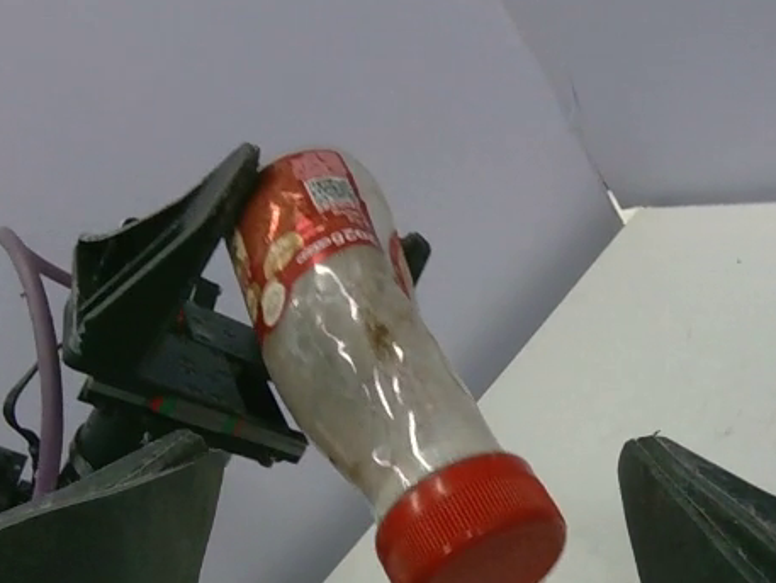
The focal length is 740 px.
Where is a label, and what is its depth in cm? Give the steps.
Pixel: (309, 221)
Edges: (233, 259), (374, 215)
Span in pixels = sqrt((374 - 233)^2 + (259 - 215)^2) = 148 px
Real span ≈ 4.4 cm
Depth = focal length * real span / span in pixels = 740 * 4.4 / 148 = 22.0 cm
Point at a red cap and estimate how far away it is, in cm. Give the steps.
Pixel: (471, 529)
Edges: (391, 579), (550, 499)
Span in pixels = sqrt((550 - 391)^2 + (579 - 499)^2) = 178 px
Real span ≈ 3.8 cm
Depth = focal length * real span / span in pixels = 740 * 3.8 / 178 = 15.8 cm
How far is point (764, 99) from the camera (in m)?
0.680
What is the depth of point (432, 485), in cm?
15.9
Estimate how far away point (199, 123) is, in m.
0.649
